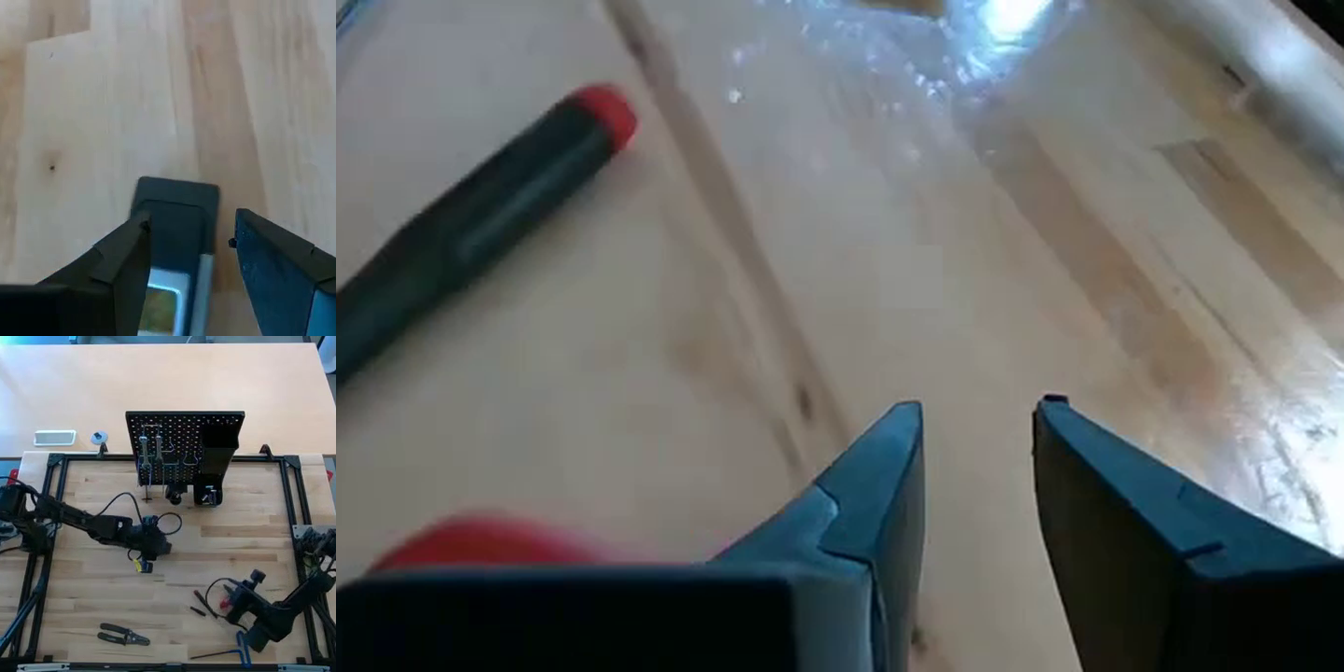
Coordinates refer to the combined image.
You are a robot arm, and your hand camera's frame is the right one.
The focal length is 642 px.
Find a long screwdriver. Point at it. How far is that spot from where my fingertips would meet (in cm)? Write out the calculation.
Where the fingertips would meet: at (986, 426), depth ≈ 10.9 cm
Long screwdriver: at (447, 240), depth ≈ 10.6 cm
Forward = object depth − fingertip depth = 10.6 − 10.9 = -0.3 cm
Right of the fingertips ≈ -9.0 cm
Down from the fingertips ≈ -3.1 cm
Straight-line distance = √(forward² + right² + down²) = √((-0.3)² + (-9.0)² + (-3.1)²) = 9.5 cm
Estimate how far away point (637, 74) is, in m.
0.16
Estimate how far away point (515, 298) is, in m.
0.12
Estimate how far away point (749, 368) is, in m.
0.13
